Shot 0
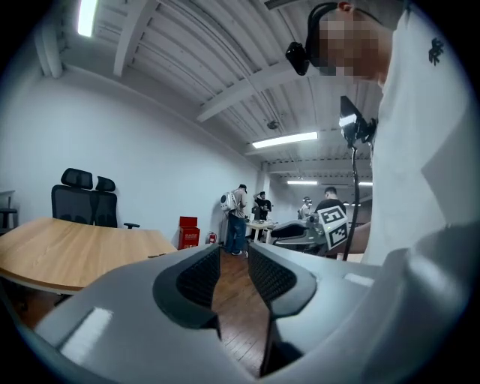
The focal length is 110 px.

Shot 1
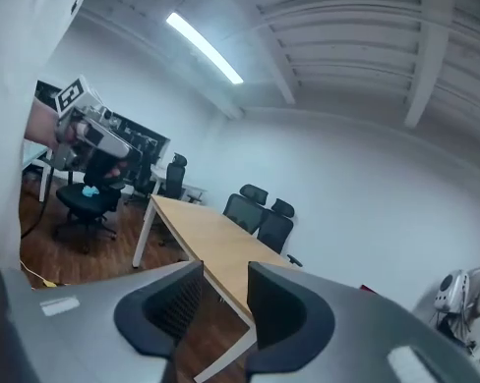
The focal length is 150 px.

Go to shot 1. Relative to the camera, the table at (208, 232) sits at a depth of 0.8 metres.
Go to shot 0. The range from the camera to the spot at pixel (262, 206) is 2.5 metres.
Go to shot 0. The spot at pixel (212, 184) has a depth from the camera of 2.0 metres.
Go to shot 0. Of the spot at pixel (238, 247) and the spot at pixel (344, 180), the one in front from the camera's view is the spot at pixel (238, 247).
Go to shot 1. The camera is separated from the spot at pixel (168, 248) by 1.4 metres.
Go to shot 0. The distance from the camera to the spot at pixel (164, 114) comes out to 1.2 metres.
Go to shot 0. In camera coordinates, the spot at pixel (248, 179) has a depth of 2.9 metres.
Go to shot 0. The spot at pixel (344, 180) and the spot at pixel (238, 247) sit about 3.9 metres from each other.
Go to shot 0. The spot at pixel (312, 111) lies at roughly 1.4 metres from the camera.
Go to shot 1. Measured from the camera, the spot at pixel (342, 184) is 1.3 metres away.
